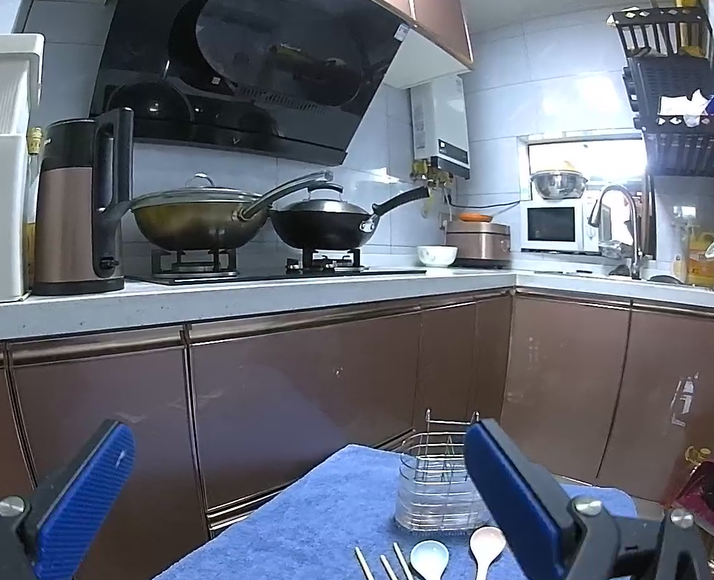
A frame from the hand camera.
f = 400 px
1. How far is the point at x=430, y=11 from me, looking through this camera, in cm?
118.6
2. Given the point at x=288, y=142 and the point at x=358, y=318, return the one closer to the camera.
point at x=358, y=318
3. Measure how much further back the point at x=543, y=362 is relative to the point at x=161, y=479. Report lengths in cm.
77.9
